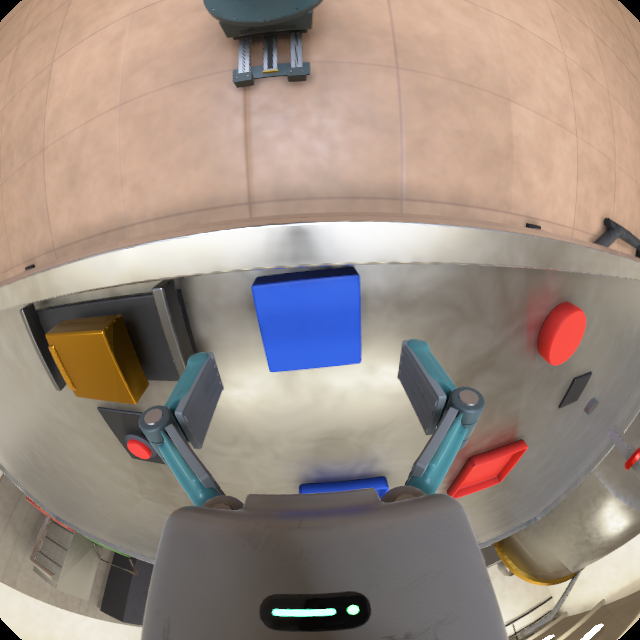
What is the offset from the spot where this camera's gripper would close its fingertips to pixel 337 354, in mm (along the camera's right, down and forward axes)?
(18, 0, 44)

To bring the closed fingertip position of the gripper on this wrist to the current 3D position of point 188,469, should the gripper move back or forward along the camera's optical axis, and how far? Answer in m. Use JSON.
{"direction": "back", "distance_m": 0.068}

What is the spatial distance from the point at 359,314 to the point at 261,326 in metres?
0.06

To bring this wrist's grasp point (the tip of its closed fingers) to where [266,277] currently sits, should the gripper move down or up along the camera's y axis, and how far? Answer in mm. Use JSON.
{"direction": "up", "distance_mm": 51}

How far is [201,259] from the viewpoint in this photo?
133 millimetres

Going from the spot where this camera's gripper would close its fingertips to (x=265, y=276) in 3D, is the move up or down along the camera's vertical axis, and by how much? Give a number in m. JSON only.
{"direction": "up", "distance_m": 0.052}

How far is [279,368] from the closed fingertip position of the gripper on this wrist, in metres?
0.05

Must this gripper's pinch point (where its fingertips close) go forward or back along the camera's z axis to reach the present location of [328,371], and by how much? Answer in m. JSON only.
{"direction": "forward", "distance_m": 0.075}

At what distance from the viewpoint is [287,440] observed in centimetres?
24.8

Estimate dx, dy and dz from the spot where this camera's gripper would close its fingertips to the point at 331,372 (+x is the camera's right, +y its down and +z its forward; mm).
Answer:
(15, 19, 76)

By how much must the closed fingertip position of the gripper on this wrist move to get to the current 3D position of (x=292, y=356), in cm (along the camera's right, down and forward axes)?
(-1.3, 0.1, 4.3)

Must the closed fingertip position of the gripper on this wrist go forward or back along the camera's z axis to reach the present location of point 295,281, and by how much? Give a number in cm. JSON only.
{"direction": "forward", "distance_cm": 1.9}

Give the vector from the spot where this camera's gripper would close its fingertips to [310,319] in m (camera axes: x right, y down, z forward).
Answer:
(0.000, -0.024, 0.031)

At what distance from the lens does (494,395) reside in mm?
244

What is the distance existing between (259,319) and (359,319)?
0.06 metres

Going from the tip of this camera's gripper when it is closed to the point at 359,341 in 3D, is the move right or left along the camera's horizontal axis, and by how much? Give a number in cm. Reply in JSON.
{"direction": "right", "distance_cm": 3.2}

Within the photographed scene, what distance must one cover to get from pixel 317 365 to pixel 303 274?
6.4 centimetres

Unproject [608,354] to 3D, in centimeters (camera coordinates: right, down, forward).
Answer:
(48.7, 5.8, 24.8)

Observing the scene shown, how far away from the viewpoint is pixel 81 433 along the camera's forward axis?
25.1cm

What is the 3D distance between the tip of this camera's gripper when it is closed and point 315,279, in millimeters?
52
